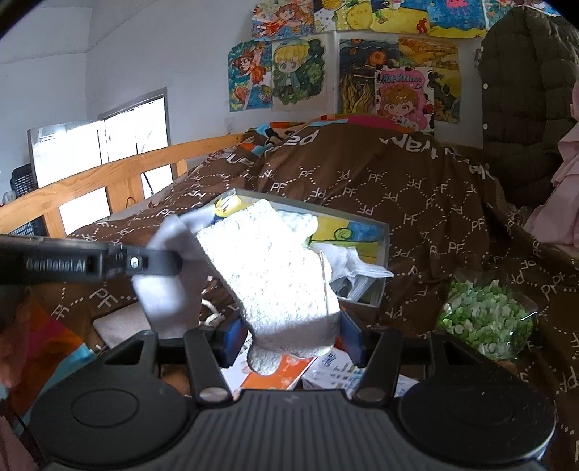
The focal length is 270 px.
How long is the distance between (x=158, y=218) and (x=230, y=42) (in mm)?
1133

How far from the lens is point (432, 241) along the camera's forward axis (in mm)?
431

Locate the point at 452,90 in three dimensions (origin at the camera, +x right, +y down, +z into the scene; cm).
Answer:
(64.5, -64.7, 79.5)

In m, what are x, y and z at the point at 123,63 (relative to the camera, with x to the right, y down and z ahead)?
(-1.246, -1.375, 1.300)

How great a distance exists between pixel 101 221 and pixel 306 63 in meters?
1.03

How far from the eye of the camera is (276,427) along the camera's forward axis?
1.77 inches

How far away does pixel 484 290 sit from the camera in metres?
0.28

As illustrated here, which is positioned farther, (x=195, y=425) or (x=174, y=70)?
(x=174, y=70)

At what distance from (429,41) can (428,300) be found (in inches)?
41.87

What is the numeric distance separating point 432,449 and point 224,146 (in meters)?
1.06

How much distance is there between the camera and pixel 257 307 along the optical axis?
0.420 feet

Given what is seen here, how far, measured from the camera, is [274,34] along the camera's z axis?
94.1 cm

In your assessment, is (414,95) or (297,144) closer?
(297,144)

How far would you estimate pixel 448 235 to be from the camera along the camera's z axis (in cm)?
45.7

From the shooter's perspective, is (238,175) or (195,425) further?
(238,175)

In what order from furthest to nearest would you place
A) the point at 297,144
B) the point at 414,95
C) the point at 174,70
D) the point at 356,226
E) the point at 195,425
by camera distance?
the point at 174,70
the point at 414,95
the point at 297,144
the point at 356,226
the point at 195,425

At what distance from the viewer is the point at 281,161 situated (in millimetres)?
685

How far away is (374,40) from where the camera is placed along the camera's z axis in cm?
82.0

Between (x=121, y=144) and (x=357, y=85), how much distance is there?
1.78m

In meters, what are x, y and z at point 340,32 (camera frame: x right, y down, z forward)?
(0.204, -0.935, 0.851)

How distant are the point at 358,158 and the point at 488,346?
537 millimetres

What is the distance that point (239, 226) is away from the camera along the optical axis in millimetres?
138

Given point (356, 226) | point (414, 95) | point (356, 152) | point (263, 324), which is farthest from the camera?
point (414, 95)
